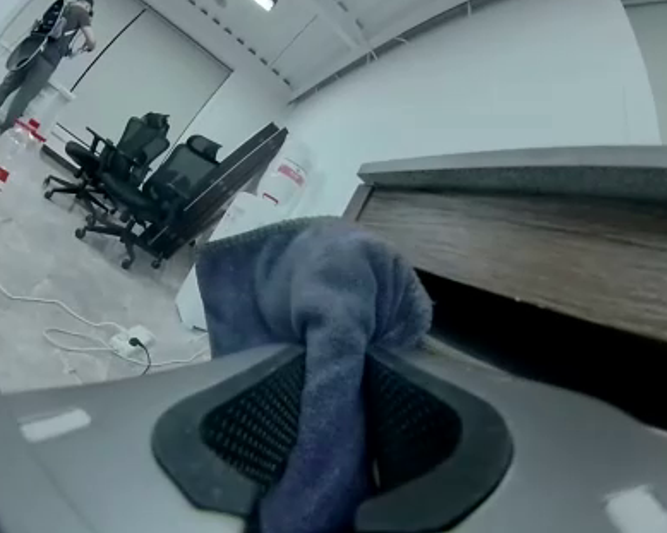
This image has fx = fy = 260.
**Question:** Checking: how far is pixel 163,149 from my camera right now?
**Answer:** 2.191 m.

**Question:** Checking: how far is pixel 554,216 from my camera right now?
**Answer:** 0.084 m.

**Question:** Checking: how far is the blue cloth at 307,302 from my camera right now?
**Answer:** 0.099 m.

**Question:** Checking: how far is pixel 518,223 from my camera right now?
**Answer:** 0.096 m.

